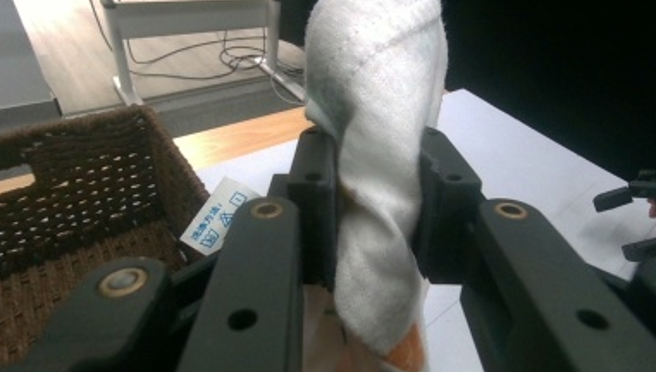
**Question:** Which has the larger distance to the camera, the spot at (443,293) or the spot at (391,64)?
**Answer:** The spot at (443,293).

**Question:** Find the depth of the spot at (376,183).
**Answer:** Roughly 9.0 centimetres.

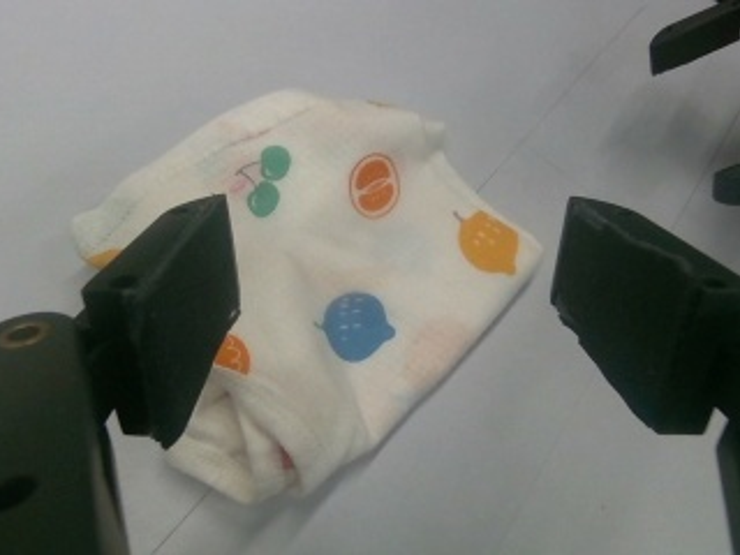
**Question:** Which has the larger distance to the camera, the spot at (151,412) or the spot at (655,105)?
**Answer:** The spot at (655,105).

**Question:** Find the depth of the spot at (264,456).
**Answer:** Roughly 15.2 centimetres.

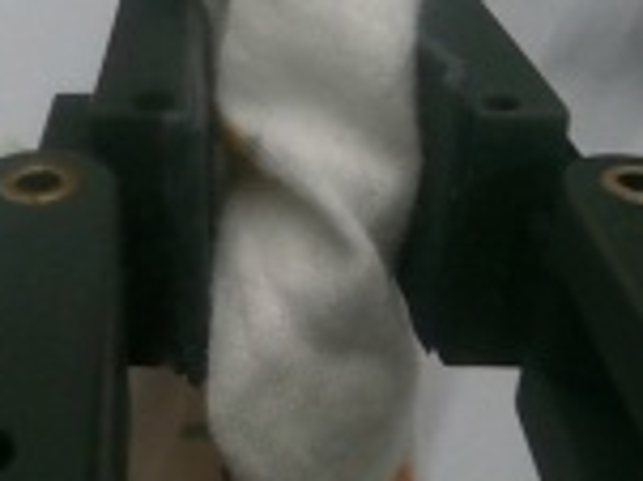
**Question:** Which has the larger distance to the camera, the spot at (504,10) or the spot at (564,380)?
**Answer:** The spot at (504,10).

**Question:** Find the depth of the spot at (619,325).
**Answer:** Roughly 7.1 centimetres.

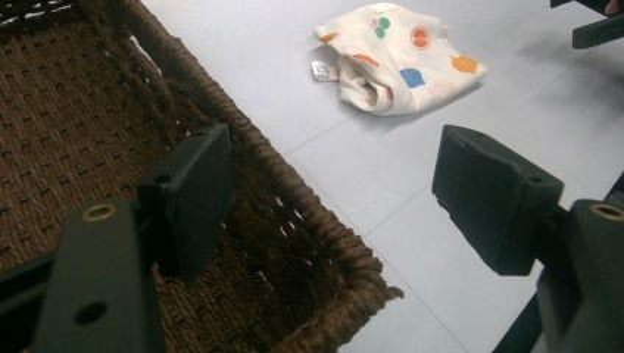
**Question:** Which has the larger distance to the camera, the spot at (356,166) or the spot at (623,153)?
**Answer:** The spot at (623,153).

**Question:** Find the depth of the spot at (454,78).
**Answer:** Roughly 32.6 centimetres.

